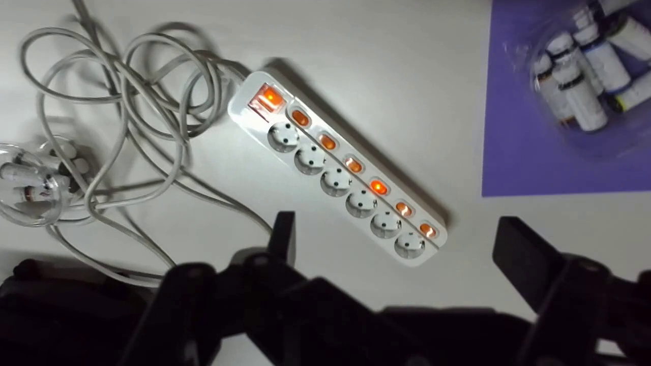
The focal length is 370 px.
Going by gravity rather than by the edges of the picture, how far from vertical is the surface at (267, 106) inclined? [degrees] 89
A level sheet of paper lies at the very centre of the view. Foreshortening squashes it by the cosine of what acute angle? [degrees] 25
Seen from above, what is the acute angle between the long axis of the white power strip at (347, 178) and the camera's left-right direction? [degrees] 40
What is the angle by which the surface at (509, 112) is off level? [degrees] 1
